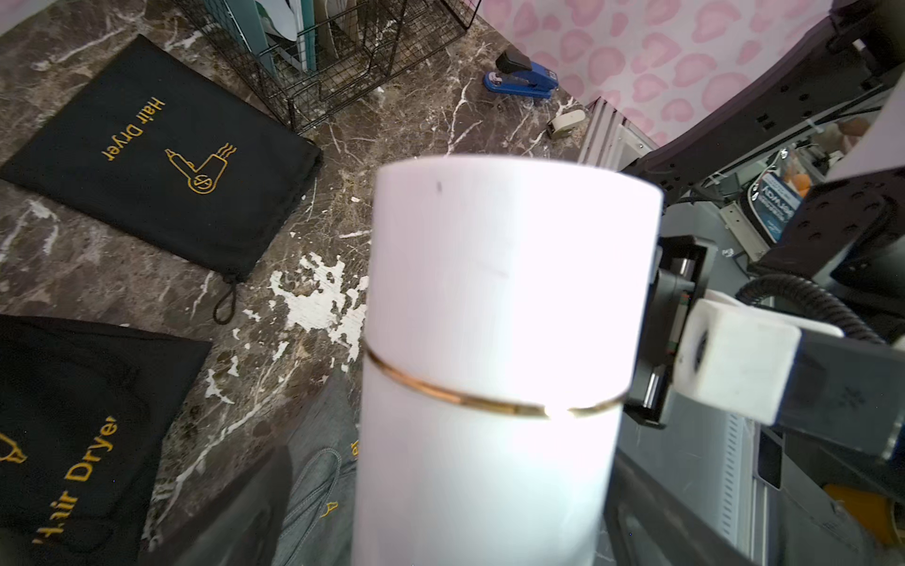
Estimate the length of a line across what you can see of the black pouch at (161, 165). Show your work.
Actual size ≈ 20.0 cm
Edge pixels: (122, 229), (213, 83)
Size in the image = √((213 − 122)² + (229 − 83)²) = 172 px
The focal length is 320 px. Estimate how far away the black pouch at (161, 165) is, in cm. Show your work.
Distance = focal length × actual size ÷ size in the image = 320 × 20.0 ÷ 172 = 37.2 cm
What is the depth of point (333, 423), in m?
0.311
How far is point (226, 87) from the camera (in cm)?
42.1
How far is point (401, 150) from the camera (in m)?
0.486
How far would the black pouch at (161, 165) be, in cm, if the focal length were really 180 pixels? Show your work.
Distance = focal length × actual size ÷ size in the image = 180 × 20.0 ÷ 172 = 20.9 cm
